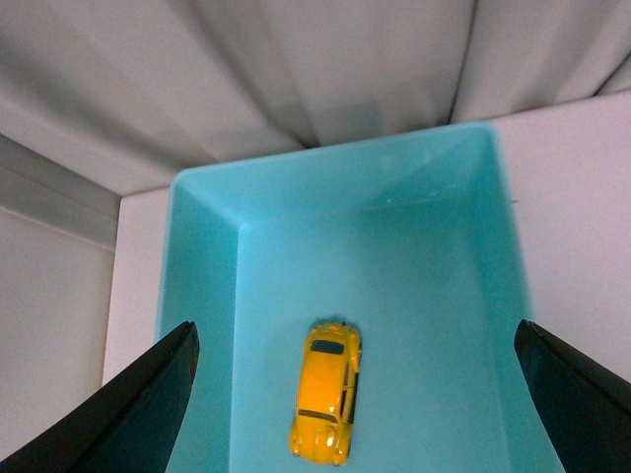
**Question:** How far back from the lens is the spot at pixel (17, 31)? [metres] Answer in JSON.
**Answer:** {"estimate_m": 0.225}

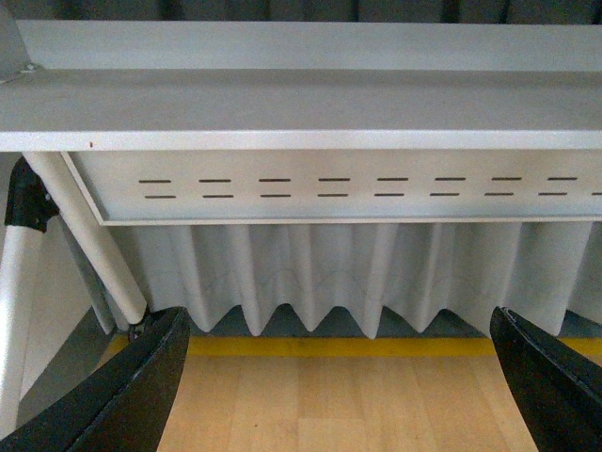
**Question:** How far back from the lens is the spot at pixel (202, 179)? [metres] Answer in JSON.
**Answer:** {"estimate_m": 0.547}

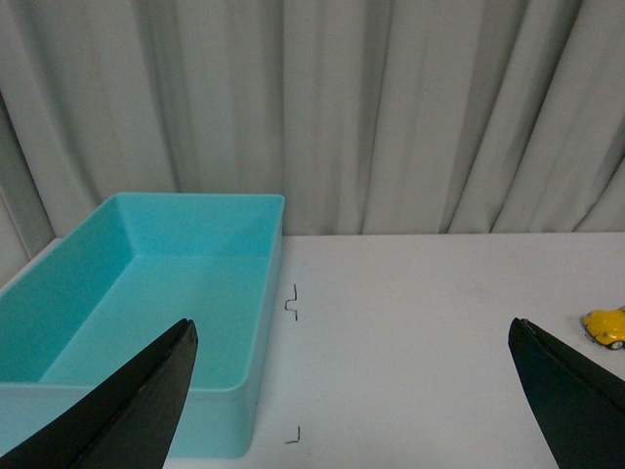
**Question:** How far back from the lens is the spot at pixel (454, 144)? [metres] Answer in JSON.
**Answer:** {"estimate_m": 0.498}

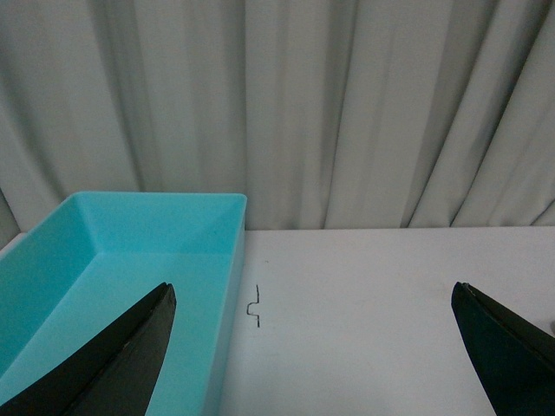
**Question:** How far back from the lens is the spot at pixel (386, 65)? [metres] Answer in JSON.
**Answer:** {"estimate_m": 0.414}

